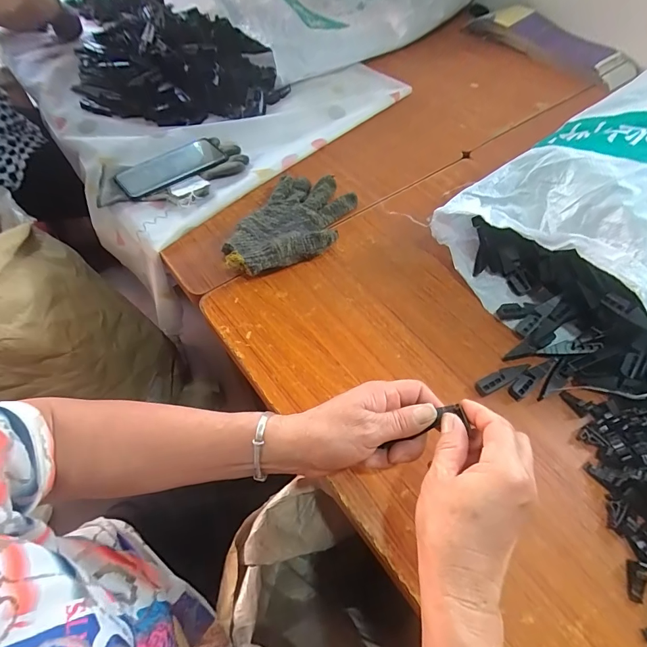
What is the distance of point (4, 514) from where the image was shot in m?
0.246

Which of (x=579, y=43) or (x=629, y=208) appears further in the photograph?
(x=579, y=43)

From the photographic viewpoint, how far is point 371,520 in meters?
0.348

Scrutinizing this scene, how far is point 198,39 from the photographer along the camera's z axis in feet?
2.482

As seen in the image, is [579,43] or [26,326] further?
[579,43]

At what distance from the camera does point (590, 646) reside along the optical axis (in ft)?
0.990

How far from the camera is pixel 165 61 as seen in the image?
2.384 ft

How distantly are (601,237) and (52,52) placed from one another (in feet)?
3.470

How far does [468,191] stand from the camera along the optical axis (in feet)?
1.567

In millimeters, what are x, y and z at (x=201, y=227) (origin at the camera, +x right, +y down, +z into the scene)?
(-169, -134, 539)

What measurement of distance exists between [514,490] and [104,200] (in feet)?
2.003

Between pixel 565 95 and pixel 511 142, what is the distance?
7.96 inches

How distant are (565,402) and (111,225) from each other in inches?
24.98

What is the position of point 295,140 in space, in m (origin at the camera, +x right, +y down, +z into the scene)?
(-0.048, -0.313, 0.664)

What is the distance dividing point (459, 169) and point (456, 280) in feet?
0.794

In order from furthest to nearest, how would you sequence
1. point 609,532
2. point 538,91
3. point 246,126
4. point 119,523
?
point 538,91 > point 246,126 > point 119,523 > point 609,532

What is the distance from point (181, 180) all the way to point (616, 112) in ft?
1.904

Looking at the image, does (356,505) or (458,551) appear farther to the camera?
(356,505)

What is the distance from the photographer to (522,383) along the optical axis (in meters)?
0.414

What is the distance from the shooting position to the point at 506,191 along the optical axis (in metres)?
0.462

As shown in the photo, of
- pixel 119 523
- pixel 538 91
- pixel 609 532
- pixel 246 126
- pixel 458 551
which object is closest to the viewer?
pixel 458 551

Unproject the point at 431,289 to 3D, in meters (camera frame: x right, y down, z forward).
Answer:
(0.137, -0.043, 0.494)

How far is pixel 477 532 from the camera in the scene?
0.238 metres
